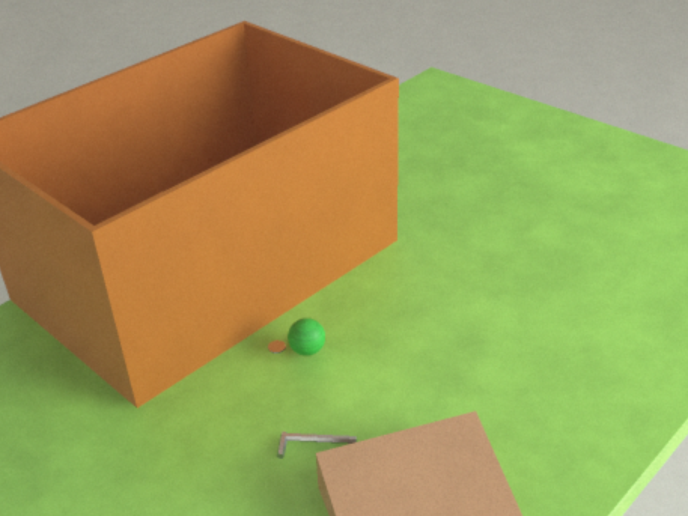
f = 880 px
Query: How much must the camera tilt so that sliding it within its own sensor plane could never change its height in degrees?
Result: 54°
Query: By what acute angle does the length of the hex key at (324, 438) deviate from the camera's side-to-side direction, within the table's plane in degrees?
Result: 5°
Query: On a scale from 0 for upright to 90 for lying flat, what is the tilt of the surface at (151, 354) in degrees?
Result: 0°
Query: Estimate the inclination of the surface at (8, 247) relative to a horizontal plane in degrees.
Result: 90°
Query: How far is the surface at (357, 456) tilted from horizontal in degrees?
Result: 17°
